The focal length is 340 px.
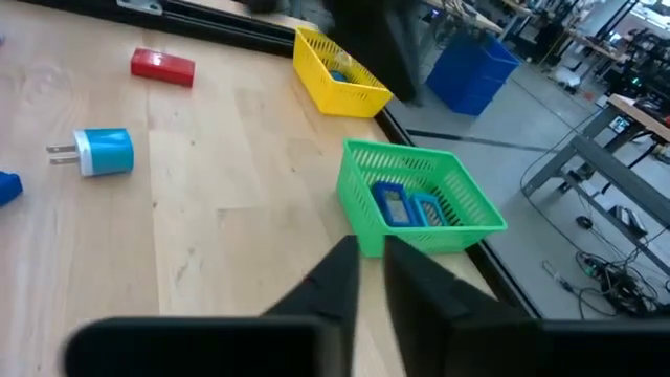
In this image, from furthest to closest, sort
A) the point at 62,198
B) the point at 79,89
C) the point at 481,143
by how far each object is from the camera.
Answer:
the point at 481,143 → the point at 79,89 → the point at 62,198

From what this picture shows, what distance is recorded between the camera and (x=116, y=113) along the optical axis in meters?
0.314

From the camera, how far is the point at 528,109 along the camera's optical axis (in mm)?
3848

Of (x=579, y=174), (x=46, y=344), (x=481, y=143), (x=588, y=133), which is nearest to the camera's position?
(x=46, y=344)

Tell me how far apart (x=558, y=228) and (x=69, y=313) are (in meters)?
2.621

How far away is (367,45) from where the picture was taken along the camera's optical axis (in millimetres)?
222

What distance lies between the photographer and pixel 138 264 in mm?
226

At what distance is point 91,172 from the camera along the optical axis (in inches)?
9.84

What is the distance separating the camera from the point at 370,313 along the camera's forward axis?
0.270 meters

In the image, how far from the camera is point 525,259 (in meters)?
1.847

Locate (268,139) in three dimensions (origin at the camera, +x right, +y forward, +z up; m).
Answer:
(-0.075, 0.375, 0.056)

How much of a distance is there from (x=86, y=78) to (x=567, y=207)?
115.94 inches

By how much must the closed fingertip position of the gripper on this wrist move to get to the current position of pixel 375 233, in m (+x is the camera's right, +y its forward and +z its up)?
(0.022, 0.174, -0.016)

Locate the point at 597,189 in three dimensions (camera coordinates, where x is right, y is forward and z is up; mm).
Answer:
(1932, 2493, 14)

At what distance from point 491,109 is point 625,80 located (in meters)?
2.040

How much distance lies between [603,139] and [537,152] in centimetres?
82.7

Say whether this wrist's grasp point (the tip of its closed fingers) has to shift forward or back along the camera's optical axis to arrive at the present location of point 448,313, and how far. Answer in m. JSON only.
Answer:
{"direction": "back", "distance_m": 0.049}

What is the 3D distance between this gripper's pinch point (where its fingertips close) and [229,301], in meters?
0.160

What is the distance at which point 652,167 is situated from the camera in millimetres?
3187

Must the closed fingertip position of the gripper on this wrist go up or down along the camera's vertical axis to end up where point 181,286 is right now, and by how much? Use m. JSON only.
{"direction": "down", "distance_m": 0.046}

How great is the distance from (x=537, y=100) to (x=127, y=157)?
193.26 inches

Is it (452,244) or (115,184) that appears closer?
(115,184)

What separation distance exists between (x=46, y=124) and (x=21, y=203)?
0.086 metres

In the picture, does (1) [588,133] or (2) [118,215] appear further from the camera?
(1) [588,133]

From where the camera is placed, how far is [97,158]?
24.7cm

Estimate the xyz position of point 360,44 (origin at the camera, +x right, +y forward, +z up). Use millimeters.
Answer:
(16, 224, 97)

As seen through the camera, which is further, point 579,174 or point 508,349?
point 579,174
